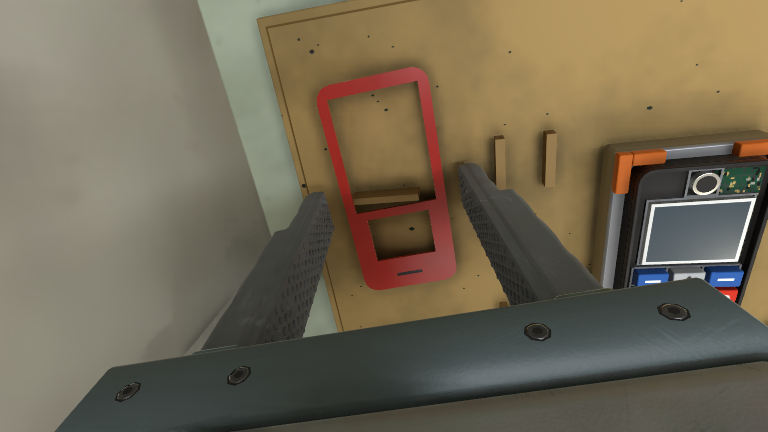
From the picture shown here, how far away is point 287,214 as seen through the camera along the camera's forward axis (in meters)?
0.248

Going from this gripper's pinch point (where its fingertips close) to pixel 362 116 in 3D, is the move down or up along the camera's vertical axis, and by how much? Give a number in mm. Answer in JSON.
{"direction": "up", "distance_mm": 45}

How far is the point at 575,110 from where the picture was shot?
189 mm

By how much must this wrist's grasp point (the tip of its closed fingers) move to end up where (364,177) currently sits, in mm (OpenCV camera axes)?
(-17, -13, 15)

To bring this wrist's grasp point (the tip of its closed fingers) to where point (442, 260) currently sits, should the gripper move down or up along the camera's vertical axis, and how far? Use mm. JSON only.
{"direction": "down", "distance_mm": 38}

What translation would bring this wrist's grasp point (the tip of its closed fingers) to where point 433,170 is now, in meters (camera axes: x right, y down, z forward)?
(0.022, -0.016, 0.001)

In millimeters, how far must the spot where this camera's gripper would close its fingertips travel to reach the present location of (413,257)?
45

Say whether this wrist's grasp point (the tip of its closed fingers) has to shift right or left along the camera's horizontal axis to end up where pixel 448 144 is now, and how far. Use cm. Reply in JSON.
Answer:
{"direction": "right", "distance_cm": 3.0}

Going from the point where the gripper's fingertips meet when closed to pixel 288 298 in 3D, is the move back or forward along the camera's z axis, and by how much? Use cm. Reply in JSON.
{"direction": "back", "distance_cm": 8.0}

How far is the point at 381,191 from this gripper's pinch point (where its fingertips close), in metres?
0.016

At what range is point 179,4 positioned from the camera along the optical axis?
1.234 feet

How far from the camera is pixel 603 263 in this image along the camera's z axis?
206mm

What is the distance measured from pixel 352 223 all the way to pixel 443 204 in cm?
5.5

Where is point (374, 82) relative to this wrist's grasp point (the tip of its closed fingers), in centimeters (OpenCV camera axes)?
(-1.0, -5.8, -1.8)

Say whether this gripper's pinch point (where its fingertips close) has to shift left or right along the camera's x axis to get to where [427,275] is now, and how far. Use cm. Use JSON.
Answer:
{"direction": "right", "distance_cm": 2.2}

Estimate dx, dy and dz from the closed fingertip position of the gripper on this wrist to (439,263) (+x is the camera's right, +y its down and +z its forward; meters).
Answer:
(0.029, 0.040, 0.026)

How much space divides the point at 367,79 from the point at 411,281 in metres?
0.125

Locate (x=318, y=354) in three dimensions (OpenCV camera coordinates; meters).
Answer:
(-0.013, 0.028, 0.075)

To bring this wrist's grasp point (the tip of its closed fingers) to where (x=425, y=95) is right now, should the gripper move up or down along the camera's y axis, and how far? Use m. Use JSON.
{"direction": "up", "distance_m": 0.052}
